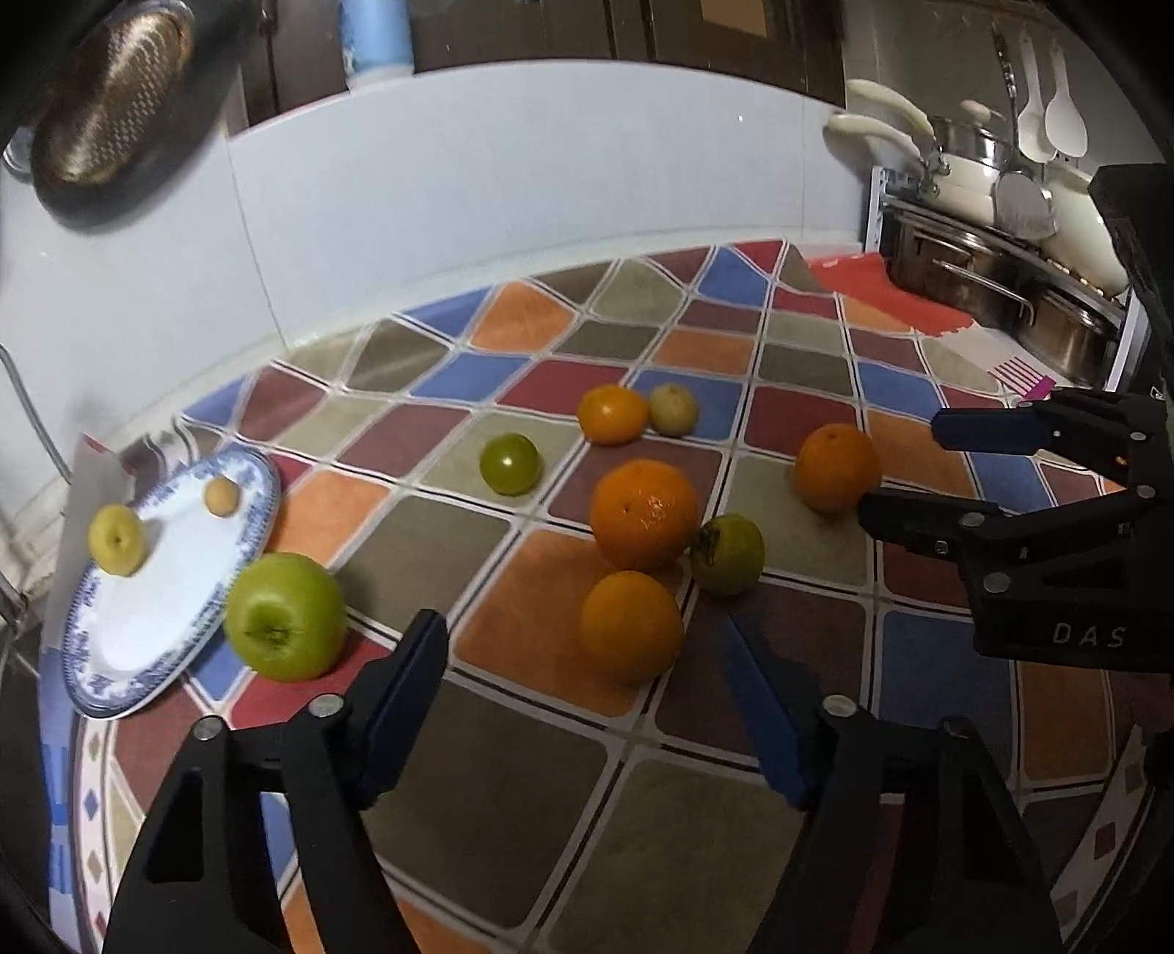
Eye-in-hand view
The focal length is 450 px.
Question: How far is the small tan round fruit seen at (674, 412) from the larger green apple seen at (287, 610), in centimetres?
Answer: 19.0 cm

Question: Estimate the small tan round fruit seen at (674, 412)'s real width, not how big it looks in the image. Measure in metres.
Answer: 0.026 m

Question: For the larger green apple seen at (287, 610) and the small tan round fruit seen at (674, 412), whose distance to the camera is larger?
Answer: The small tan round fruit

